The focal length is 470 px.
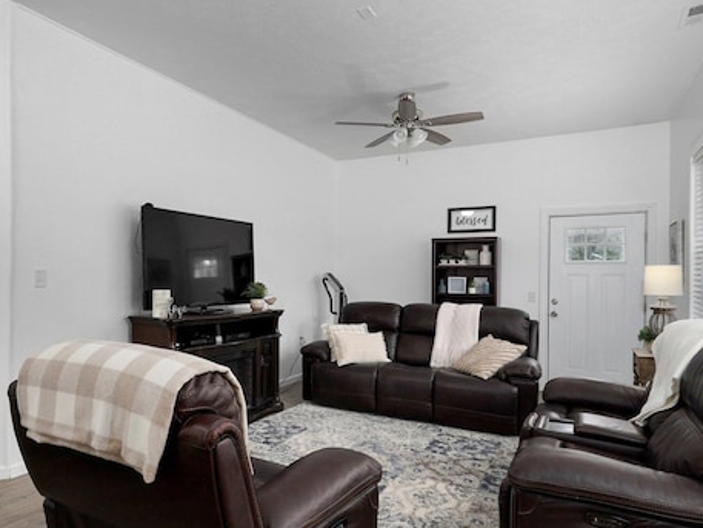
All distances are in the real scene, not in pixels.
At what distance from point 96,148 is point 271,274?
7.75ft

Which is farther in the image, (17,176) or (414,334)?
(414,334)

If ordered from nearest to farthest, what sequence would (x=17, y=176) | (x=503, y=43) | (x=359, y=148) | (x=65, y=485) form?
(x=65, y=485) → (x=17, y=176) → (x=503, y=43) → (x=359, y=148)

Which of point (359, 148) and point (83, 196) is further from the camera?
point (359, 148)

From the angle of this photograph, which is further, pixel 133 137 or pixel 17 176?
pixel 133 137

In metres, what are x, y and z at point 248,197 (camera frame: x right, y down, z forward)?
(-1.09, -0.69, 4.86)

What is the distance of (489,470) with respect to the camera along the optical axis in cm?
313

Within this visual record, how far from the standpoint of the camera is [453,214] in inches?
240

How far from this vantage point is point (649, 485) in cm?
161

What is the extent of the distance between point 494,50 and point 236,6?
1841 millimetres

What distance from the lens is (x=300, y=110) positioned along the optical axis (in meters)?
4.65

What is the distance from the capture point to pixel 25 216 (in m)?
2.76

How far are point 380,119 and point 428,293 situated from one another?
7.50 ft

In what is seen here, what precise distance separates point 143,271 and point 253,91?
1.91 m

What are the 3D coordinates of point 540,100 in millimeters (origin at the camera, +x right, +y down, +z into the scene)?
(1699, -1481, 4582)

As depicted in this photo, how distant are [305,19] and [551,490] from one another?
2.83 metres

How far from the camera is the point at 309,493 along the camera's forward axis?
4.45 feet

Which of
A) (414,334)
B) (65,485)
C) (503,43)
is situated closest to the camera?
(65,485)

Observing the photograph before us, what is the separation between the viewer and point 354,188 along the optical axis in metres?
6.61

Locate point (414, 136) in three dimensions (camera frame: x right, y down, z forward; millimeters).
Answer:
(516, -1079, 4135)

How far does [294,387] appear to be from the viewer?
538 cm

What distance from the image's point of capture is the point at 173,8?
2810mm

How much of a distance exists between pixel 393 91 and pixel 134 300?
278 centimetres
